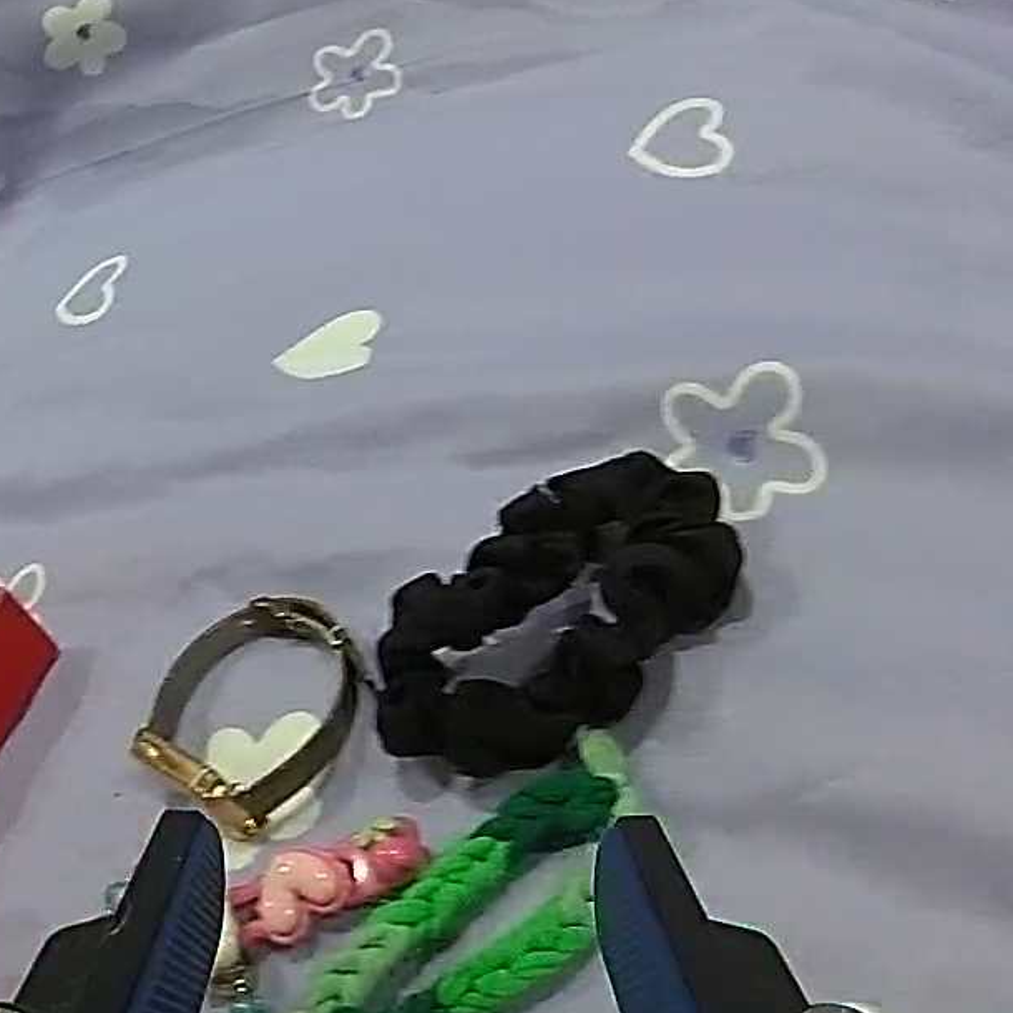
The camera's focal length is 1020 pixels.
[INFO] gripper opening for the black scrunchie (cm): 4.9
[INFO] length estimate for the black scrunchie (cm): 9.1
